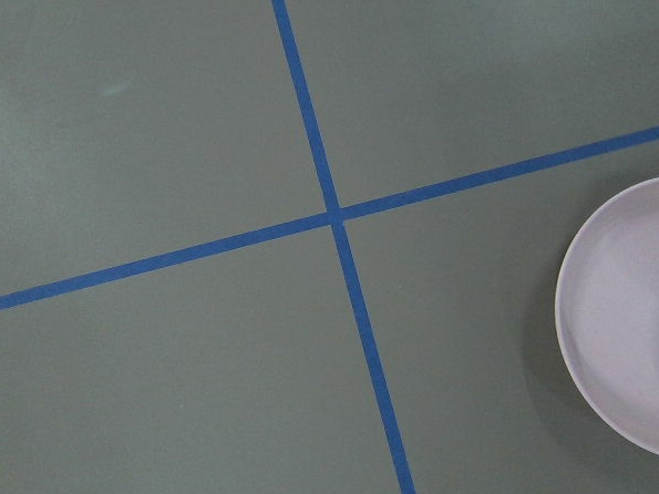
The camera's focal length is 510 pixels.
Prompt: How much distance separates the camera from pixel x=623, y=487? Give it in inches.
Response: ~14.5 inches

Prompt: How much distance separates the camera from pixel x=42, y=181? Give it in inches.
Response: ~15.7 inches

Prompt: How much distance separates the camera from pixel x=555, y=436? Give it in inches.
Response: ~14.7 inches

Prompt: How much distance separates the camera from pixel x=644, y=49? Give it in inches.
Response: ~15.9 inches

